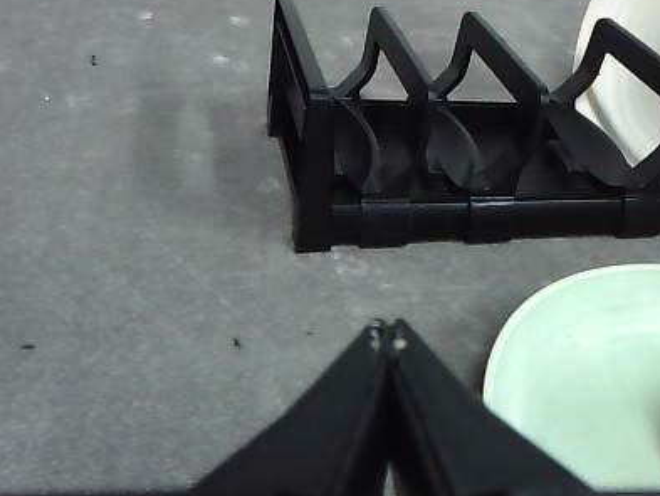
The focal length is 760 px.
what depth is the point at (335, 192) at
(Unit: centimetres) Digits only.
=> 35.3
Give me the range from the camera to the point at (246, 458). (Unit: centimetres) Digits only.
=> 8.8
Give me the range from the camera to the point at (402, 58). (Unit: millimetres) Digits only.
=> 365
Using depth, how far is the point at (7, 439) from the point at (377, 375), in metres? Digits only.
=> 0.187
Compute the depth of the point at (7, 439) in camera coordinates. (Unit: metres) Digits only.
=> 0.256
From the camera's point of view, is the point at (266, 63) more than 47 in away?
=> no
